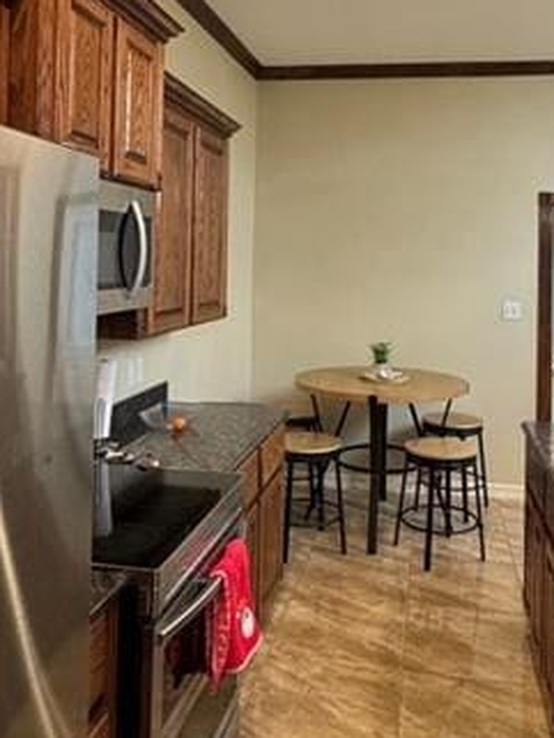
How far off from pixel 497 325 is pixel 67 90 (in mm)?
3995

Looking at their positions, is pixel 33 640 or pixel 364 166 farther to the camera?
pixel 364 166

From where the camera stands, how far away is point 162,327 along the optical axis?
3.03 meters

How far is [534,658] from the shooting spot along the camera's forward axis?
10.3 ft

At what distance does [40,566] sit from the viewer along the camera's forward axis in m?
1.18

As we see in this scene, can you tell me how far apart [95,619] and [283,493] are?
2.20 m

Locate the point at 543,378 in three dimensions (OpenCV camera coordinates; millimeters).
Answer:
(1874, 31, 5082)

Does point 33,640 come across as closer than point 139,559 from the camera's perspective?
Yes

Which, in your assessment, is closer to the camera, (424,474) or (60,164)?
(60,164)

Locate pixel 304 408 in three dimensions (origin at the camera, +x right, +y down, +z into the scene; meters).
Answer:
(0.22, 0.23, 5.42)

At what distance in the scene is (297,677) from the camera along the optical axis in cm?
312

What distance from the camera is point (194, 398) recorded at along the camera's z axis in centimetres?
429

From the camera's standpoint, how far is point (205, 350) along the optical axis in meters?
4.48

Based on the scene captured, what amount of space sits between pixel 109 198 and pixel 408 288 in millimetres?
3642

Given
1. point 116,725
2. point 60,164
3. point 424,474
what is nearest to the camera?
point 60,164

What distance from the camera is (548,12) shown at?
3.78 meters

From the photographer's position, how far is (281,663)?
322cm

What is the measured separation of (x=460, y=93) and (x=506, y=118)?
372 mm

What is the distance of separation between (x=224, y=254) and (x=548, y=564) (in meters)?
2.20

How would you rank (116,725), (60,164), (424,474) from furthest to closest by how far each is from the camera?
(424,474)
(116,725)
(60,164)

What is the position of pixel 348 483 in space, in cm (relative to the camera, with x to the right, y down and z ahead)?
(53, 76, 539)

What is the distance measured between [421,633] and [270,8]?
3.25 m

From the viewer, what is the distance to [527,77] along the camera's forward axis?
4791 millimetres
